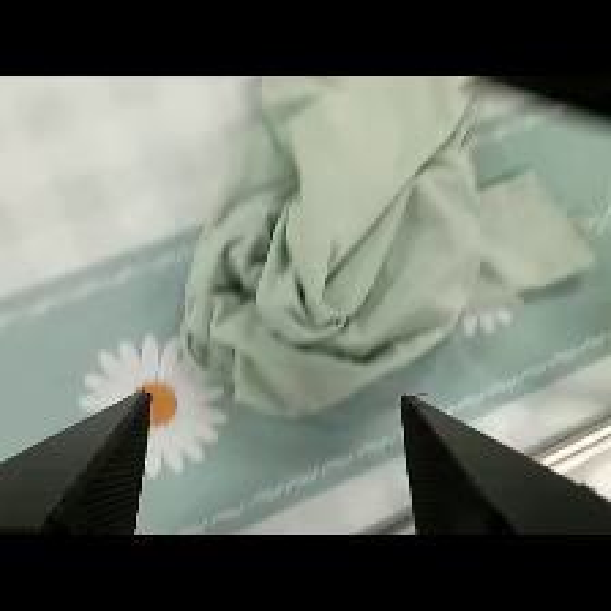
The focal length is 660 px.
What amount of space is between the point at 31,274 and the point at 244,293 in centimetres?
17.3

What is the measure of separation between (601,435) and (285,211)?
35.9 centimetres

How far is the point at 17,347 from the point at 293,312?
0.23m

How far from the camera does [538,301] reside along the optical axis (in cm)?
61.6

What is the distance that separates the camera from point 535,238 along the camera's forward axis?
2.043ft

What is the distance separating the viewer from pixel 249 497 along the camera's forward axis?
550mm

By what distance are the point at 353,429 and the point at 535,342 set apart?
0.20 m

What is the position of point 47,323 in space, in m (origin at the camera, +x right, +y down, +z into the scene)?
(-0.190, 0.006, 0.527)

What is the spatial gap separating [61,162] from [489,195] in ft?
1.26

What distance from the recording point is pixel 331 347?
574mm

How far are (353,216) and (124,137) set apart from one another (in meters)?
0.21

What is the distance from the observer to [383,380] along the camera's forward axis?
58.1 cm

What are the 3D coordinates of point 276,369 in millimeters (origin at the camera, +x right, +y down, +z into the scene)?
(-7, 46, 561)

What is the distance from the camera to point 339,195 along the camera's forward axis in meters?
0.59

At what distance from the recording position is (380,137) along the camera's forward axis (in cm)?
60.1

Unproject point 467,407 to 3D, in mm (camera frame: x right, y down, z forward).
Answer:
(166, 83, 594)

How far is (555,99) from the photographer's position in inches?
25.33

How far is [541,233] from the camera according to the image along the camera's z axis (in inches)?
24.60
